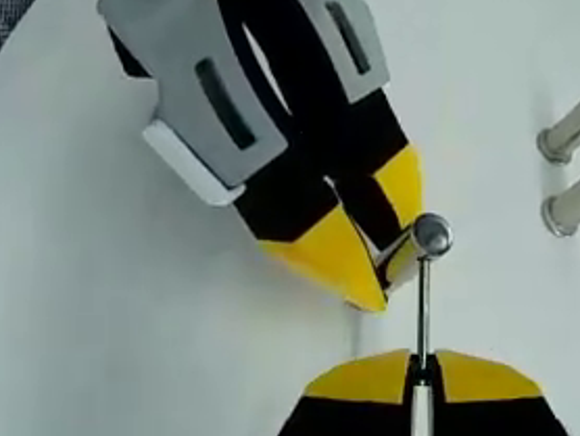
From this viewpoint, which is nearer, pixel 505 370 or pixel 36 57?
pixel 505 370

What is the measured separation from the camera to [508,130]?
9.16 inches

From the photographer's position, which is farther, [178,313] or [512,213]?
[512,213]

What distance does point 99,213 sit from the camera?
172 millimetres

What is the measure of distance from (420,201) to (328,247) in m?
0.042

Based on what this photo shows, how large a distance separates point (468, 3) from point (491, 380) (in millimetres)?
293

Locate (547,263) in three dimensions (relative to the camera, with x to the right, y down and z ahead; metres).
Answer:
(0.130, 0.027, 0.198)

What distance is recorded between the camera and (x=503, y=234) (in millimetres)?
201

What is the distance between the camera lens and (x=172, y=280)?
0.168 metres

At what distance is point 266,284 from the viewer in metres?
0.173

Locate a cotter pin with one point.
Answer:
(424, 311)

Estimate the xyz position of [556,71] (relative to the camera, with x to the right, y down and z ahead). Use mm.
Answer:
(196, -107, 271)

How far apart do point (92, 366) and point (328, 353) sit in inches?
3.60

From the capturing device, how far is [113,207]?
0.175 metres

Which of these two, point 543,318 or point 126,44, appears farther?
point 543,318

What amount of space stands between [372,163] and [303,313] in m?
0.067

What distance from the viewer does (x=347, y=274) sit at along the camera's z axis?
0.135 metres

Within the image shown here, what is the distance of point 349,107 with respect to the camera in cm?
13.6
